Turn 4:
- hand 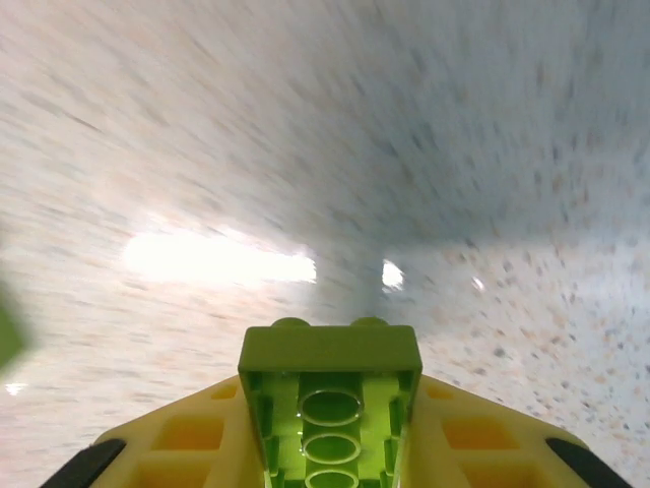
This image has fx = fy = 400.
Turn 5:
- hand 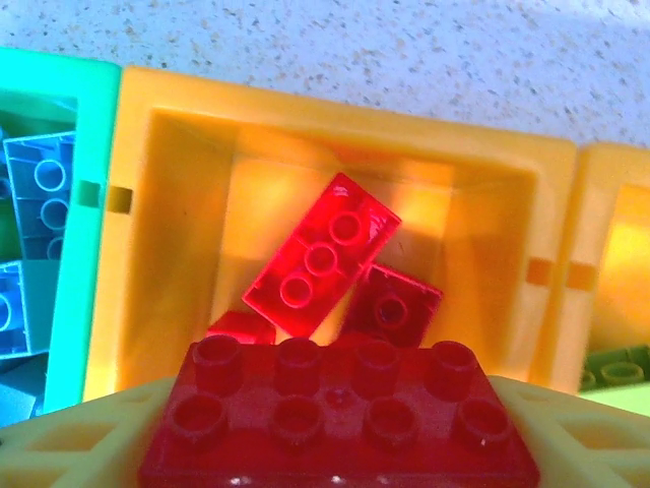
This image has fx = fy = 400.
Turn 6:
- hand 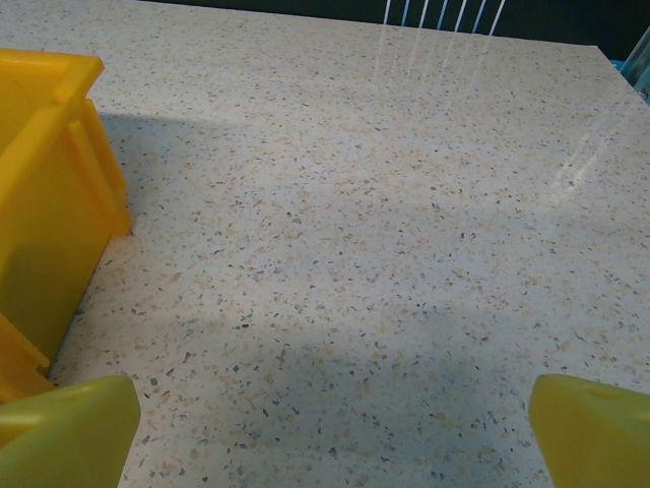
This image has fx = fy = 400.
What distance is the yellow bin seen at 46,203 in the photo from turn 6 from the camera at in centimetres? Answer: I'd say 14.5 cm.
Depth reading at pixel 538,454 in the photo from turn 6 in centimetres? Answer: About 15.7 cm.
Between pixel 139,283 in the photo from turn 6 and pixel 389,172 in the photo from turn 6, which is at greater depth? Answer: Looks like pixel 389,172 in the photo from turn 6.
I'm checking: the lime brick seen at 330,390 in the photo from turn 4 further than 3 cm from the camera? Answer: yep
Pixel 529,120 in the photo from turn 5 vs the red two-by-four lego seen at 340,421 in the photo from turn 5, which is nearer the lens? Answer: The red two-by-four lego seen at 340,421 in the photo from turn 5 is closer.
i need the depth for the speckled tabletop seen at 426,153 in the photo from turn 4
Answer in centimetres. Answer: The speckled tabletop seen at 426,153 in the photo from turn 4 sits about 10.7 cm away.
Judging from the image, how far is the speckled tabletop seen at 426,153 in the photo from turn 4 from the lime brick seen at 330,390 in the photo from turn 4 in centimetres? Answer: Around 6.8 cm, point to point.
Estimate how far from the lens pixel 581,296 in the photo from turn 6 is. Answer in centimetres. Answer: I'd say 20.7 cm.
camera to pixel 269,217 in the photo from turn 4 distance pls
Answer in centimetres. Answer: 12.0 cm.
